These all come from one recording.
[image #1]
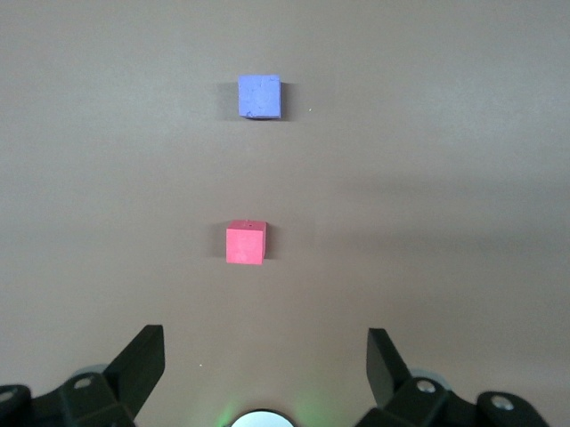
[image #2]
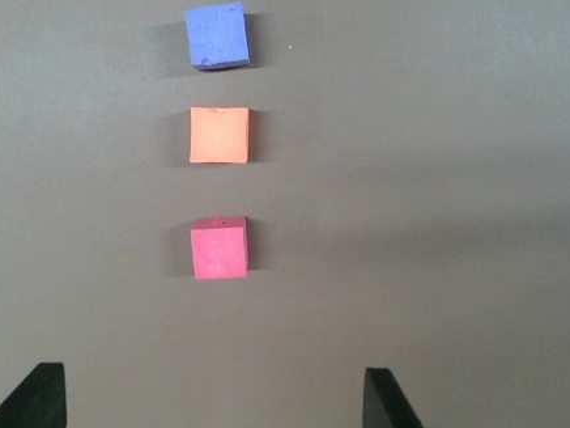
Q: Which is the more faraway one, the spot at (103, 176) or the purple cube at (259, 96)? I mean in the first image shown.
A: the spot at (103, 176)
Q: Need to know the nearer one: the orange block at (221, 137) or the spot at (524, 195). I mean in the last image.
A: the orange block at (221, 137)
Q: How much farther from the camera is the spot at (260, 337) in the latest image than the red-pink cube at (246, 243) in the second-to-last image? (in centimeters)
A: 9.0 cm
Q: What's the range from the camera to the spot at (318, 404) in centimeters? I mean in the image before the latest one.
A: 69.9 cm
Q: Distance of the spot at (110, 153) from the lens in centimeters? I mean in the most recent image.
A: 60.0 cm
